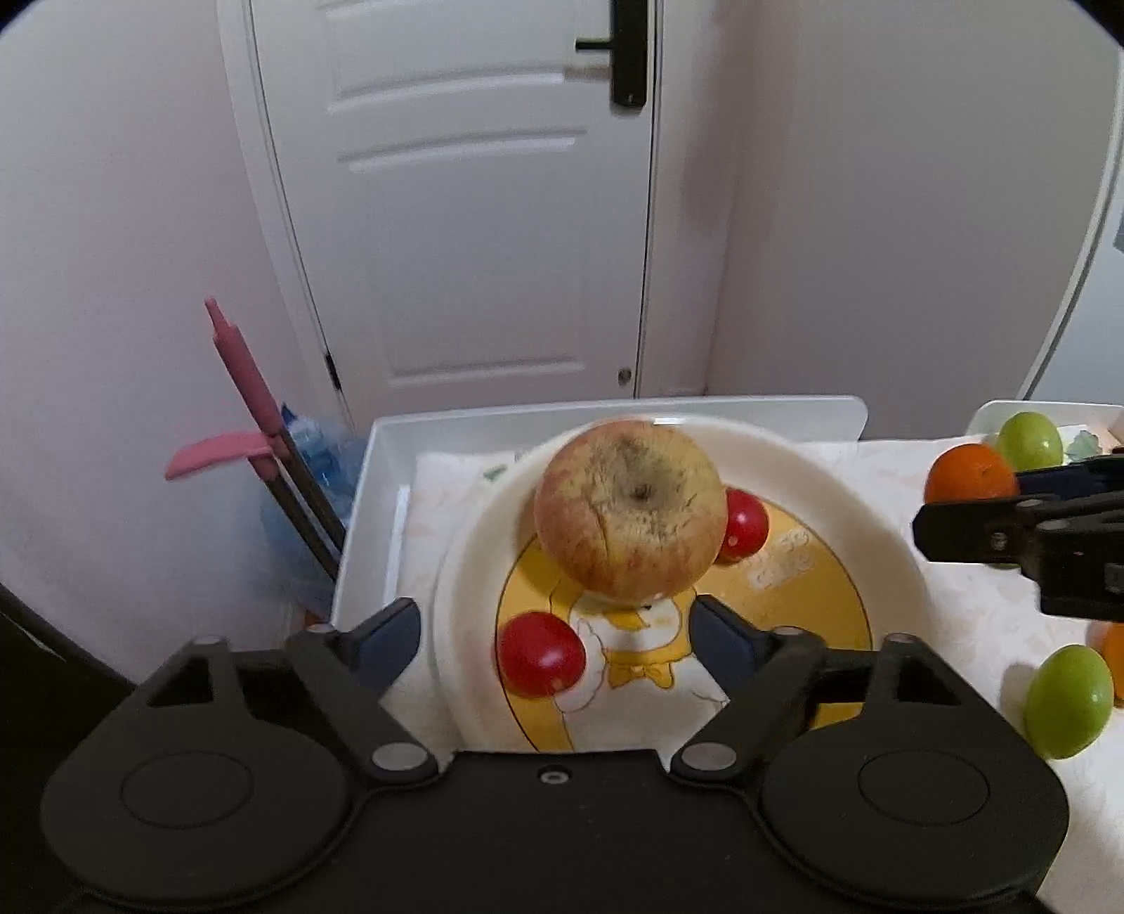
Would you be wrong to say the white plate at (x=751, y=458) is in neither the centre nor the right of the picture?
Yes.

Counting pixel columns from the left edge, does the white plate at (x=751, y=458) come before the middle column?
No.

